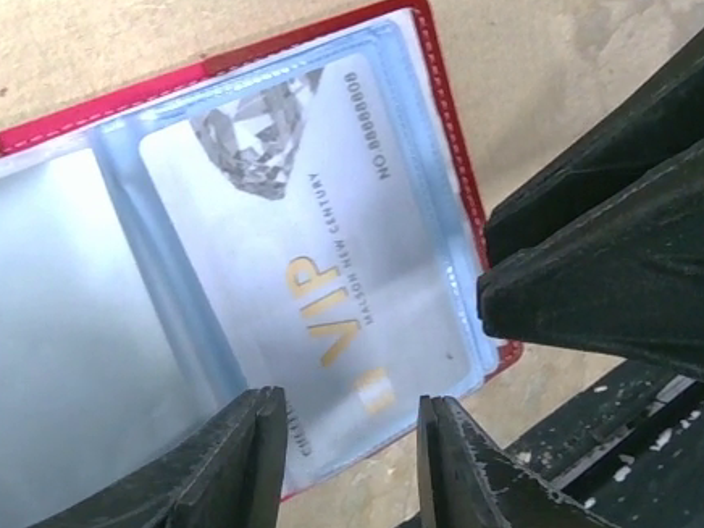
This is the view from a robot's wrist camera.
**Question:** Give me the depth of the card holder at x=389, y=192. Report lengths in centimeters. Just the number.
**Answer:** 16.6

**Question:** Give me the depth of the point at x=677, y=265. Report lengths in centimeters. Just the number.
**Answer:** 11.7

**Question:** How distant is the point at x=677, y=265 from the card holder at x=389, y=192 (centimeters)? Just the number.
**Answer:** 7.0

